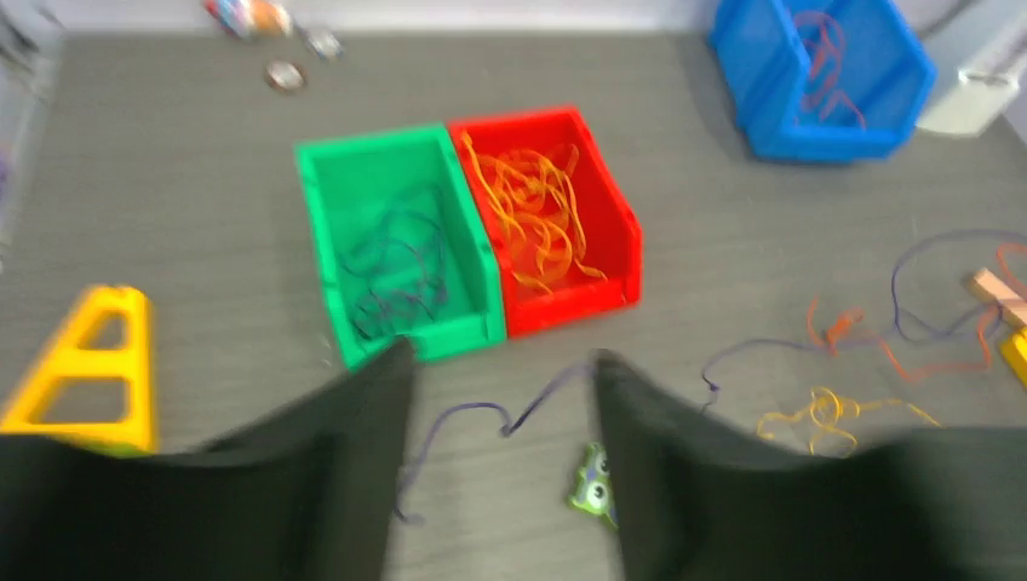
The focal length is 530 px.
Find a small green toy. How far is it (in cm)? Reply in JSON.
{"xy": [594, 495], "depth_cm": 37.7}
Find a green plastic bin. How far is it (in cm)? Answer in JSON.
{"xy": [376, 176], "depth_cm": 44.5}
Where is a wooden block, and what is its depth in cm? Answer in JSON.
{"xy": [993, 291], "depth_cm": 52.5}
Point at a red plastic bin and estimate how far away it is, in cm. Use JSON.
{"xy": [546, 130], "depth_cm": 46.6}
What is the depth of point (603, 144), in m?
0.556
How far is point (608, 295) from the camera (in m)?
0.429
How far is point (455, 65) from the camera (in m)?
0.579
